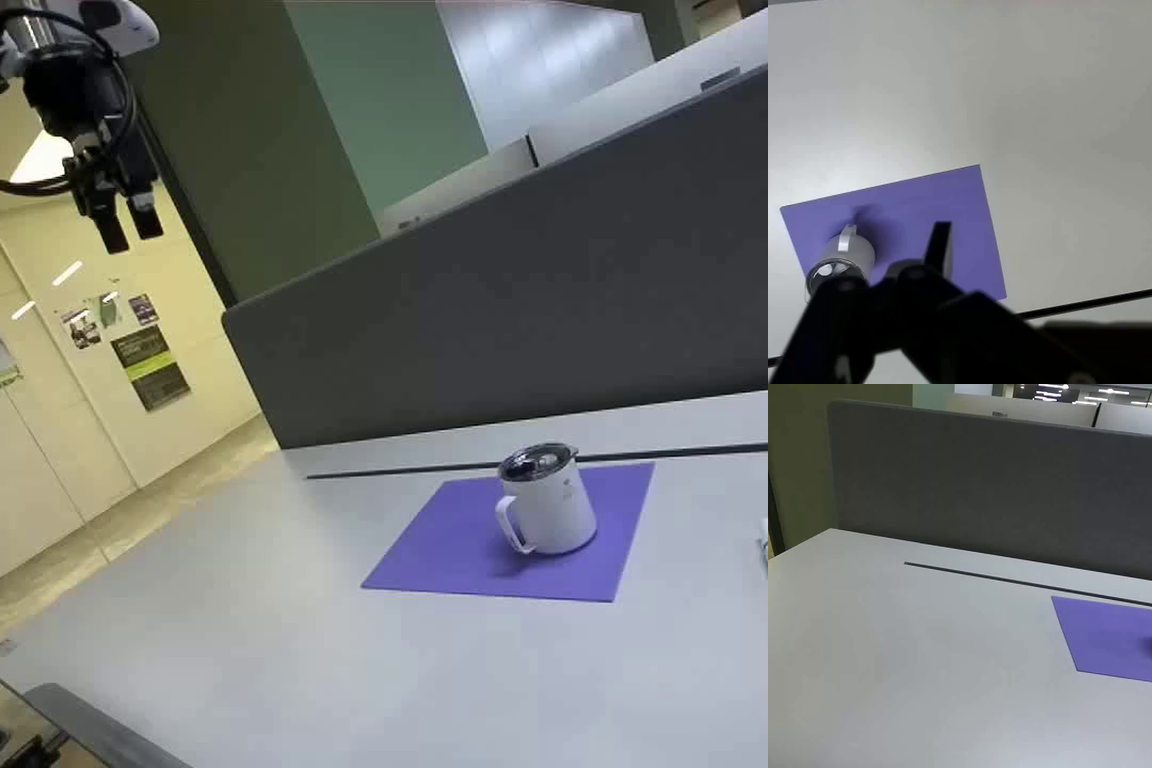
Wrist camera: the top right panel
Straight-line distance, the counter @ (1069, 134) to the purple mat @ (920, 202): 27.1 centimeters.
The white lidded mug @ (856, 253) is at a depth of 59.2 centimeters.
From where the picture was taken, the purple mat @ (920, 202) is about 65.1 centimeters away.
The camera sees point (999, 52) at a depth of 59.1 centimeters.
The estimated distance from the white lidded mug @ (856, 253) to point (805, 74) is 26.9 centimeters.
